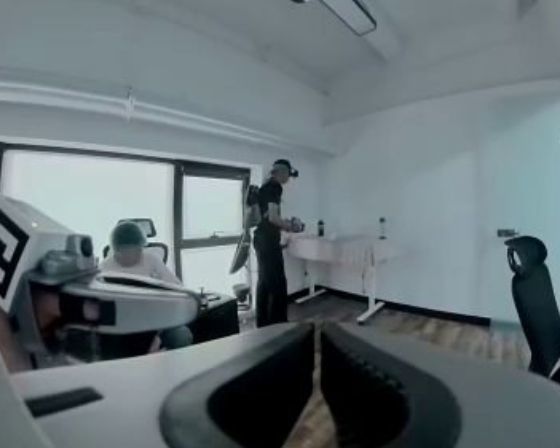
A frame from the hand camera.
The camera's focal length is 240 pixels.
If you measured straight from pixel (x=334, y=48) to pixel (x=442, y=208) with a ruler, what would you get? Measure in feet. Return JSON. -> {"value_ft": 8.2}
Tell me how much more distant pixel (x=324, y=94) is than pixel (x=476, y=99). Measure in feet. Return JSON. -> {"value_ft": 5.5}
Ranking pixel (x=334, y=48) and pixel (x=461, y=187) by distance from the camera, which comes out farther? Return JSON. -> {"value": "pixel (x=334, y=48)"}
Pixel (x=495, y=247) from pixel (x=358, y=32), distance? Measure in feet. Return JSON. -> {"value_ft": 8.3}
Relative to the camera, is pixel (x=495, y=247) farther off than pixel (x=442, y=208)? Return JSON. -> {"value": false}
